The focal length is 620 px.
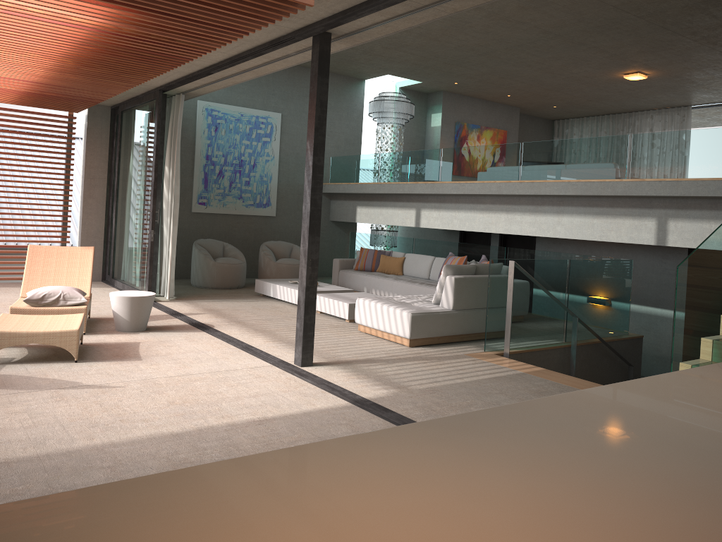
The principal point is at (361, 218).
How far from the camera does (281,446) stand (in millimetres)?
3658

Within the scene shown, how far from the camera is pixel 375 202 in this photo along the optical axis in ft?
39.1

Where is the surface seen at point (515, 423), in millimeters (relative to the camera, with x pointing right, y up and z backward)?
(359, -476, -1447)

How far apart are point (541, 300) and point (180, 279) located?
6781 millimetres

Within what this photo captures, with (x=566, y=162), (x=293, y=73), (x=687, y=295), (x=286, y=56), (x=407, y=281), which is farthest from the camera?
(x=293, y=73)

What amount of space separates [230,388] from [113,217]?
20.6ft

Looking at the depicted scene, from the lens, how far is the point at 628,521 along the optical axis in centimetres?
99

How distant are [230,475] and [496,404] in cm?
394

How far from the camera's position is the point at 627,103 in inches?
571

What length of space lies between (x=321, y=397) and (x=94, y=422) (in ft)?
5.19

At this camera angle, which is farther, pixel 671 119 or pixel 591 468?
pixel 671 119

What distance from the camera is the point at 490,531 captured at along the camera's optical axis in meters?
0.94

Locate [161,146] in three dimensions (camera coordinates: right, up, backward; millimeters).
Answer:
(-2890, 1047, -9039)

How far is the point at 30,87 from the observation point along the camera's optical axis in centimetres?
801

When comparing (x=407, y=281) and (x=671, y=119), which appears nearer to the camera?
(x=407, y=281)

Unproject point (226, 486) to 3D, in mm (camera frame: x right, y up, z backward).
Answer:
(-223, -445, -1036)

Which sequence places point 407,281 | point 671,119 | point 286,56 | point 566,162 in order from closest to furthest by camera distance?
point 286,56 → point 566,162 → point 407,281 → point 671,119

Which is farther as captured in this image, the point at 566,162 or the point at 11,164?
the point at 11,164

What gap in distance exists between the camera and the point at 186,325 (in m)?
7.14

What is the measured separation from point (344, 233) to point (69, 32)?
864 centimetres

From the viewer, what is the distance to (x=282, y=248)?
37.5 ft

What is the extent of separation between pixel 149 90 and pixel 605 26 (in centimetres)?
663

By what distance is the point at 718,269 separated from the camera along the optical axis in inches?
198
